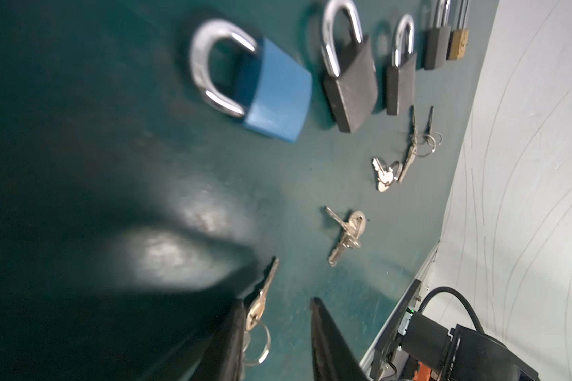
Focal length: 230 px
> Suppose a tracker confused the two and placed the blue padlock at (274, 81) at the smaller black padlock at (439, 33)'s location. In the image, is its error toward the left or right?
Right
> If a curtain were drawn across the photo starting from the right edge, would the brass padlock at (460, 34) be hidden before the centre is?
Yes
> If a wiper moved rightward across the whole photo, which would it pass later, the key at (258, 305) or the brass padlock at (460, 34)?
The brass padlock
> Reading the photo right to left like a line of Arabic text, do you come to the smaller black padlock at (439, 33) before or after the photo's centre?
Before
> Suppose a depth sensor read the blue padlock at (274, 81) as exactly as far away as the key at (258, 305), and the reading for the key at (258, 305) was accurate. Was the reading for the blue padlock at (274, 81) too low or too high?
Too high
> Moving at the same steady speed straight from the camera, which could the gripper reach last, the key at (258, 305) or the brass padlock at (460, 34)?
The brass padlock
